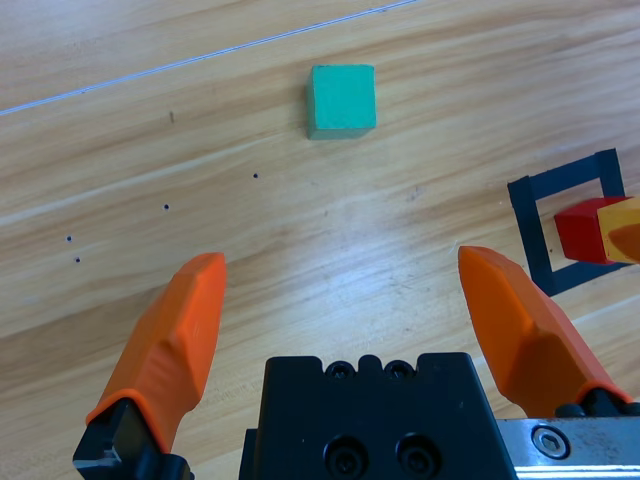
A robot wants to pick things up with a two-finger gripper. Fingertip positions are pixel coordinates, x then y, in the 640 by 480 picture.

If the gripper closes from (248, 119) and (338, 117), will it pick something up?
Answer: No

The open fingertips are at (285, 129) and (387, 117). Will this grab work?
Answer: Yes

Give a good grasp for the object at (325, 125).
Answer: [[291, 109], [378, 108]]

